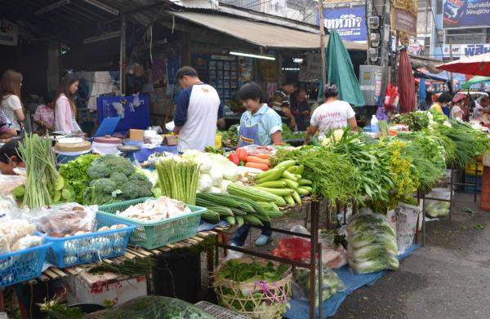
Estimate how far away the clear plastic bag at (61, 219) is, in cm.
221.9
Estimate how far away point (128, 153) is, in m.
5.473
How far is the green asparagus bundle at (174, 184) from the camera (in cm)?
280.3
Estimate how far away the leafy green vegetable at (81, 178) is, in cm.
296.1
